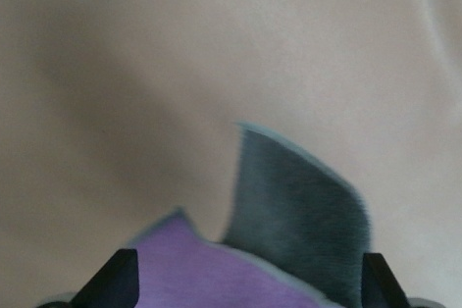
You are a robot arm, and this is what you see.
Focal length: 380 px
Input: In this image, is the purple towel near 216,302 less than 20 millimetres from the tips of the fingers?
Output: No
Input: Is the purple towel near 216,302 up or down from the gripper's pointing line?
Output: Down
